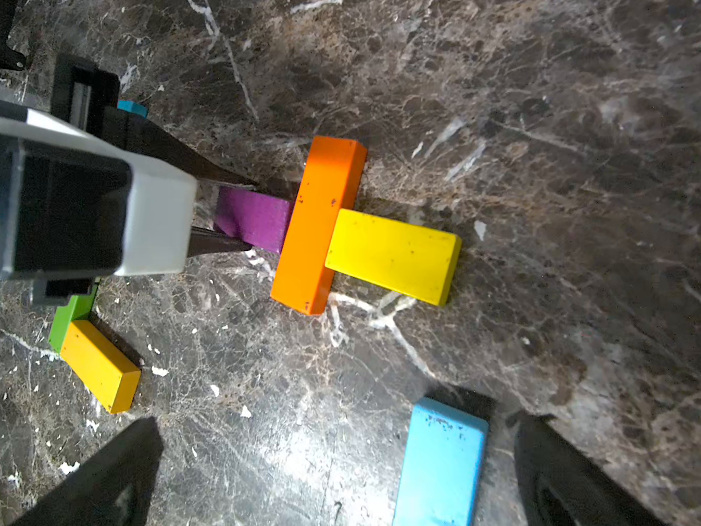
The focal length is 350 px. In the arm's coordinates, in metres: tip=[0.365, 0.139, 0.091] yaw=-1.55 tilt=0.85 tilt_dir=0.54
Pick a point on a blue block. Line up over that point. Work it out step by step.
Blue block: at (440, 467)
Going straight down, the gripper lands at: (416, 392)
Error right in the picture: about 0.012 m
Error up in the picture: about -0.023 m
Picture right, in the arm's axes = (cos(yaw), sin(yaw)) = (cos(-1.55), sin(-1.55)) = (0.021, -1.000)
Picture up, in the arm's axes = (-sin(yaw), cos(yaw)) = (1.000, 0.021)
Move = error right * picture right + error up * picture up = 0.012 * (0.021, -1.000) + (-0.023) * (1.000, 0.021) = (-0.023, -0.012) m
Goal = tip + move = (0.365, 0.139) + (-0.023, -0.012) = (0.342, 0.127) m
Length of the move = sqrt((-0.023)^2 + (-0.012)^2) = 0.026 m
Lined up to begin with (within 0.02 m)? 0.026 >= 0.02, so no
